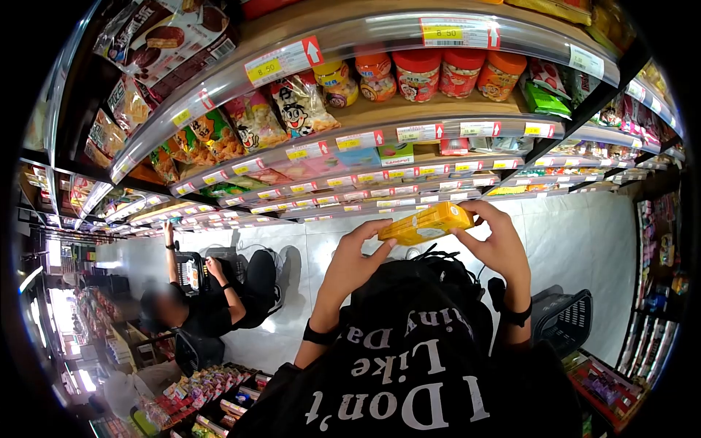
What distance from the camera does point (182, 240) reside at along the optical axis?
1.997 metres

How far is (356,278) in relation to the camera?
0.347 metres

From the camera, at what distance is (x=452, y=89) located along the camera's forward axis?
1.136 ft

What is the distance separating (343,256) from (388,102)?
30.9cm

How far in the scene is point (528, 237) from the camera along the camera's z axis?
3.973 feet

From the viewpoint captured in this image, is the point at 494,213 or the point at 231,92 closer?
the point at 231,92

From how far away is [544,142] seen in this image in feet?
1.538

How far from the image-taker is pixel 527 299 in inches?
10.48

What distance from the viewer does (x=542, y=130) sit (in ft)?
1.118

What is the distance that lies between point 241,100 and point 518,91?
23.92 inches

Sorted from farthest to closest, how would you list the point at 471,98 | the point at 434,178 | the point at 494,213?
the point at 434,178 > the point at 471,98 > the point at 494,213

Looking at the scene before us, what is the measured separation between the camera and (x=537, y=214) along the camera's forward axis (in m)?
1.223

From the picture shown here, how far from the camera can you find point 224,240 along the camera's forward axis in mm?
1784

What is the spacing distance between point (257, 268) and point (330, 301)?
3.547 ft

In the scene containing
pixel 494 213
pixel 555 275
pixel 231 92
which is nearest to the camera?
pixel 231 92

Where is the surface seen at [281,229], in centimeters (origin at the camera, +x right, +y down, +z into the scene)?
(-58.1, 6.0, 171.7)

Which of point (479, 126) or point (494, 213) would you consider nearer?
point (494, 213)

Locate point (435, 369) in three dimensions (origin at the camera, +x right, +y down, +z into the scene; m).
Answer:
(0.088, 0.161, 0.194)

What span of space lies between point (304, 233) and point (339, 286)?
132.7 cm

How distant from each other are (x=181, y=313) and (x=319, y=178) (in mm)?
1088

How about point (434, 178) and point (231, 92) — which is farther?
point (434, 178)

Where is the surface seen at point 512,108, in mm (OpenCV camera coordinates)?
(338, -243, 344)

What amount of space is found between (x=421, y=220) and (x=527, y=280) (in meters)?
0.209
